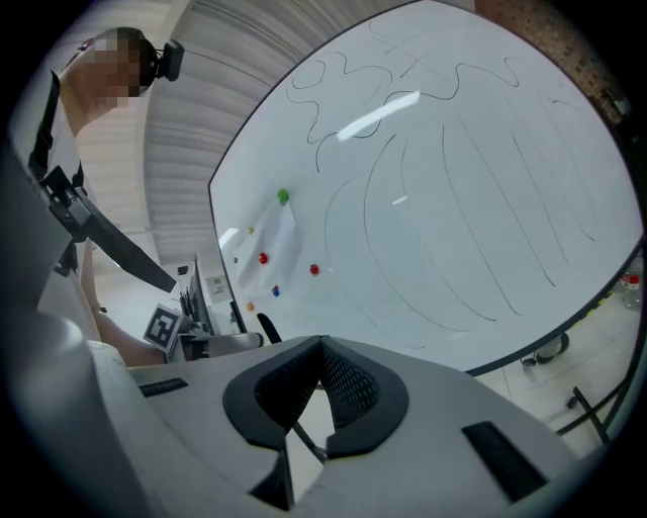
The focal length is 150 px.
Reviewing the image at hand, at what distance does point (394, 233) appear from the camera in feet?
0.736

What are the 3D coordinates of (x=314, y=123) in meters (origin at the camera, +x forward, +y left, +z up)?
(0.278, 0.022, 0.305)

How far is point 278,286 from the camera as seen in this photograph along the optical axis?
0.375 metres

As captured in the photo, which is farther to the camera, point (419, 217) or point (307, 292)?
point (307, 292)

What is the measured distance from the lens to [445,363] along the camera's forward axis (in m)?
0.188

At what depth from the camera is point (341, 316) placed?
0.288 m

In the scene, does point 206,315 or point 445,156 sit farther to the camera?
point 206,315

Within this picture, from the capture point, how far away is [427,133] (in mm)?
175

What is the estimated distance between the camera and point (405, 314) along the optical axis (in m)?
0.224

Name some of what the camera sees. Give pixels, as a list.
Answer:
- board [506, 151]

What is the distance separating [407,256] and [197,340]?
337mm

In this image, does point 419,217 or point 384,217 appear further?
point 384,217

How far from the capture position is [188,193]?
1722mm

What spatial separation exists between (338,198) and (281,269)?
0.690ft

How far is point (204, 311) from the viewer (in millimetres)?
1081

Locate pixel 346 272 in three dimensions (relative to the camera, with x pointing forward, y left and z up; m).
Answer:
(0.275, -0.040, -0.025)

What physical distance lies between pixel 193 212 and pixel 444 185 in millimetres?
3162

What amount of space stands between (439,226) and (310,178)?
25.3 centimetres
